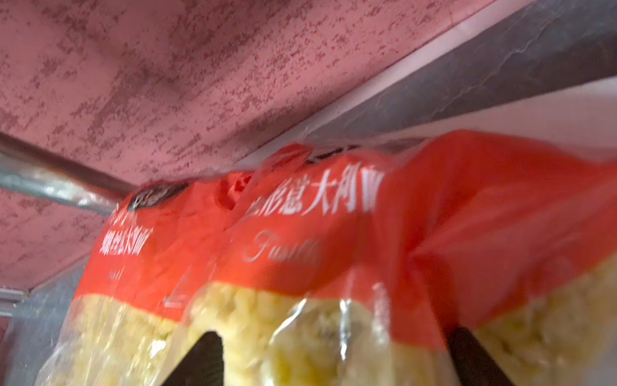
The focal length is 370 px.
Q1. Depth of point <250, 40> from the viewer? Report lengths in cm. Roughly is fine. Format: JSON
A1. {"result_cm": 28}

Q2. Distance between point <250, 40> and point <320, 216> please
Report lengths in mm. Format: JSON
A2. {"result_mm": 204}

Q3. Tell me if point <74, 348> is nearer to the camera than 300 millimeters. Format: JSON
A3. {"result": true}

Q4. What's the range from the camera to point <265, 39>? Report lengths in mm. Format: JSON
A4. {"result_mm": 277}

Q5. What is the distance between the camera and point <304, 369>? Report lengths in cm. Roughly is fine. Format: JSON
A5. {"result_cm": 10}

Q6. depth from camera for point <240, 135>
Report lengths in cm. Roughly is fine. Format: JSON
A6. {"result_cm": 38}

